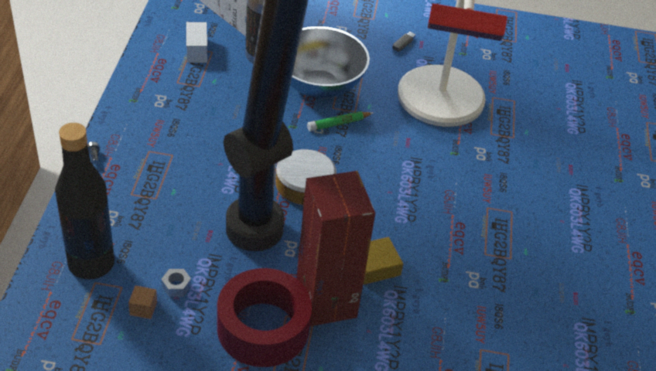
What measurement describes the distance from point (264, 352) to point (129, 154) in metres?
0.41

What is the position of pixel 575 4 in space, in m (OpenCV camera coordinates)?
(0.740, -0.542, 2.888)

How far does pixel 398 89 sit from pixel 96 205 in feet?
1.87

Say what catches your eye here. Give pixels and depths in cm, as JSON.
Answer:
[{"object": "cube", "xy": [142, 302], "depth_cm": 118.6}, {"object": "block", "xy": [196, 42], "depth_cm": 153.8}]

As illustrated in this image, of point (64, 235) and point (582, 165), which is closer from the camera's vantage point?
point (64, 235)

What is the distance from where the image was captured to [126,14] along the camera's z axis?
267.1 centimetres

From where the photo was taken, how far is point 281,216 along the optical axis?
50.98 inches

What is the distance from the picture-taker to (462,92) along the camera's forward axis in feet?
5.03

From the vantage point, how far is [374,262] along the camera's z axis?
126.3 cm

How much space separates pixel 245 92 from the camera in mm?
1516

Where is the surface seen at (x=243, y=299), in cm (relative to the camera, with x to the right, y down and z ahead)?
(-10.6, 14.3, 120.9)

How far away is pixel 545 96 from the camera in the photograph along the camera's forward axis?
1572 mm

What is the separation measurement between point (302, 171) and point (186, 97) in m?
0.26

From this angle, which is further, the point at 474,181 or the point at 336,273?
the point at 474,181

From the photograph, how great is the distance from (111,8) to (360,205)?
179.0cm

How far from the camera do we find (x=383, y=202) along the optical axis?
137.5 cm

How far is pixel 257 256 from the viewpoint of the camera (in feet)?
4.22

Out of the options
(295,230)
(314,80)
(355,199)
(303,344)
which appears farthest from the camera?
(314,80)
